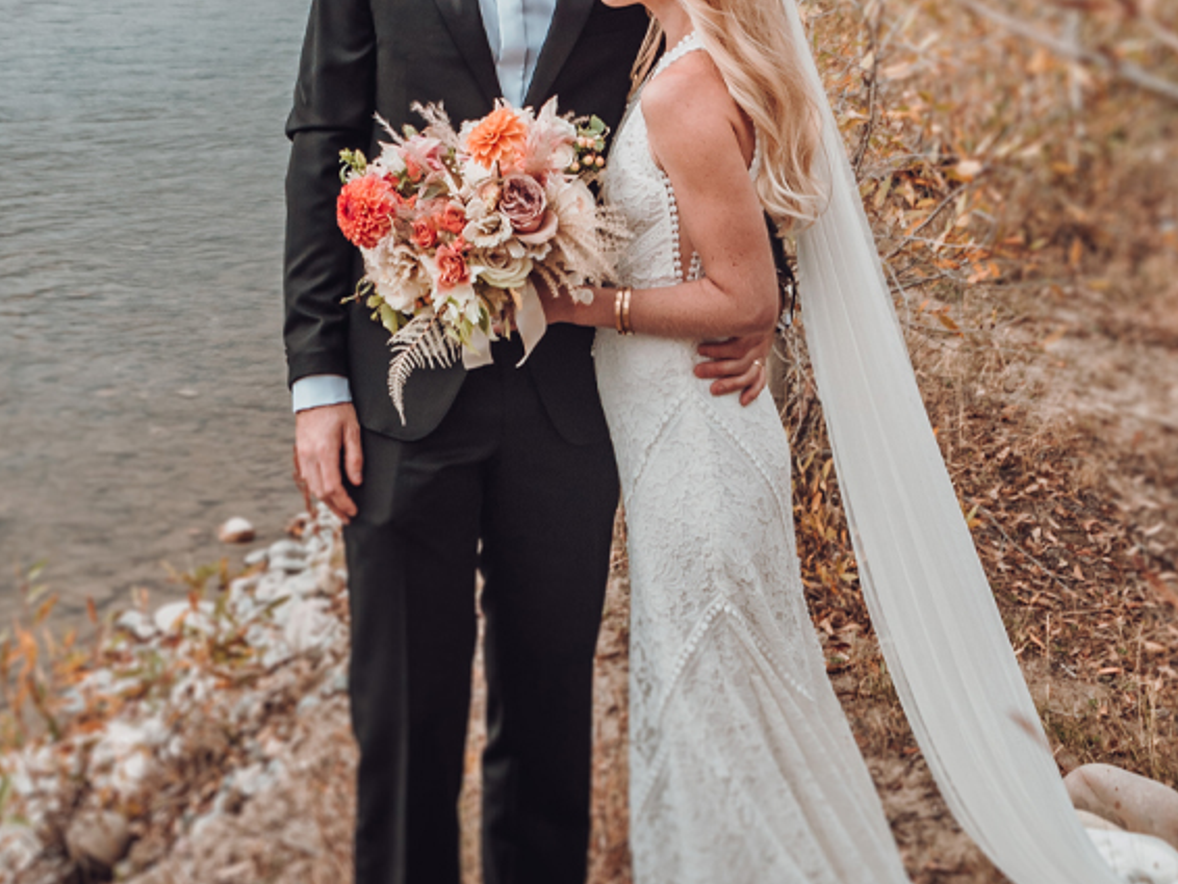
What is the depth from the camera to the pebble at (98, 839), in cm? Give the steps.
Edge pixels: (64, 838), (132, 838)
True size across the view ≈ 16.8 cm
Size in pixels = 132 − 64 = 68 px
Focal length ≈ 1330 px
Depth = focal length × true size / size in pixels = 1330 × 16.8 / 68 = 328.6 cm
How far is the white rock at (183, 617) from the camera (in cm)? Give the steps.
Edge pixels: (152, 620), (213, 614)
True size across the view ≈ 20.3 cm
Size in pixels = √((213 − 152)² + (620 − 614)²) = 61 px
Depth = focal length × true size / size in pixels = 1330 × 20.3 / 61 = 442.6 cm
